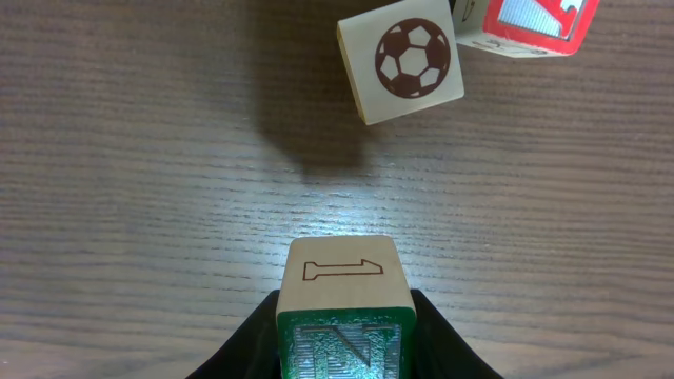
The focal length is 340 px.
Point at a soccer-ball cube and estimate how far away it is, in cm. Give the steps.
Position in the image: (400, 64)
Endpoints: (348, 74), (455, 43)
Size in pixels = √((455 - 348)² + (74 - 43)²) = 111 px
True size ≈ 3.1 cm
Depth = focal length × true size / size in pixels = 340 × 3.1 / 111 = 9.5 cm
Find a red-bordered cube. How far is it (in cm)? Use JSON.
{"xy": [533, 24], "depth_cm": 9.4}
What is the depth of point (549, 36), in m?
0.10
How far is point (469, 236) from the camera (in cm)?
14.9
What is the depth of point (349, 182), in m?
0.14
